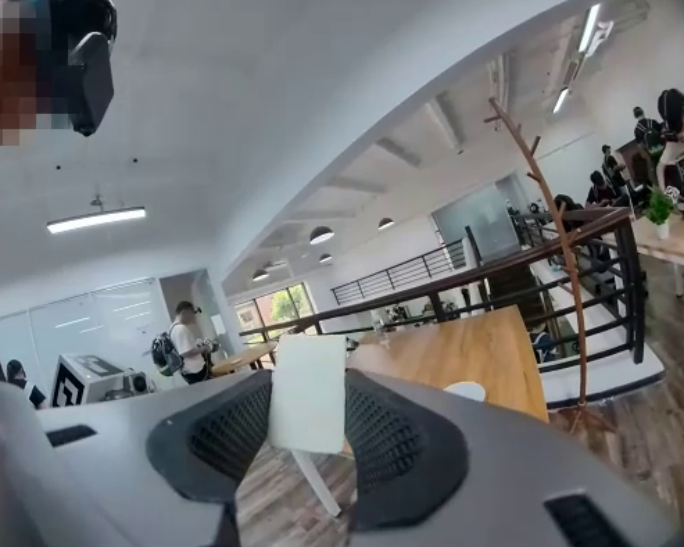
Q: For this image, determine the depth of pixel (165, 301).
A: 97.1in.
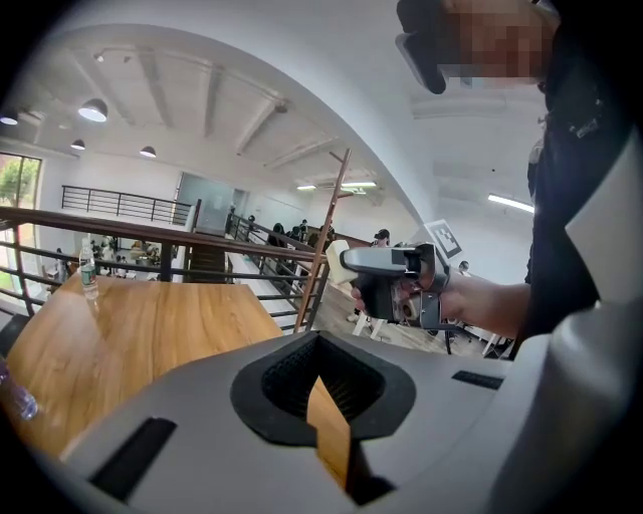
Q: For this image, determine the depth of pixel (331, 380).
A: 3.4in.
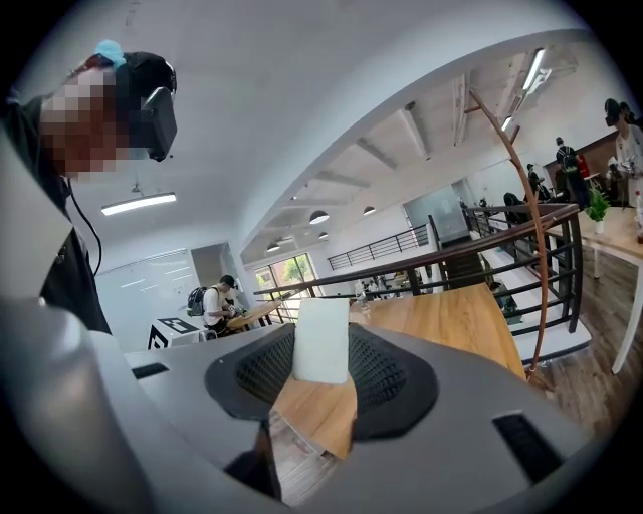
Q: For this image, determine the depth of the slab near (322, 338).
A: 4.0in.
